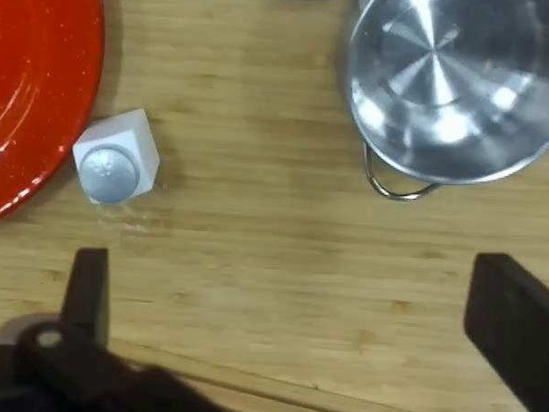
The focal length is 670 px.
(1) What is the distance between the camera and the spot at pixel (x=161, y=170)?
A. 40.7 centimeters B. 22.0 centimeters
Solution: A
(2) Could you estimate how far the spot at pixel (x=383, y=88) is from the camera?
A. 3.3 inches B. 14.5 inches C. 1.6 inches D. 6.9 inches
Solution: B
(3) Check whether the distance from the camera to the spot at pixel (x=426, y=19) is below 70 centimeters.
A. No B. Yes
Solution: B
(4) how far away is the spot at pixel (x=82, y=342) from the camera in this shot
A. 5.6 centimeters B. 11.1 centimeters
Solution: B
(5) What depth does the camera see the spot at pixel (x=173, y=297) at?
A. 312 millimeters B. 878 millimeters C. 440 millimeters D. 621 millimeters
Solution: C
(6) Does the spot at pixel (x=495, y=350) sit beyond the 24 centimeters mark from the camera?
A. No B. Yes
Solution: A
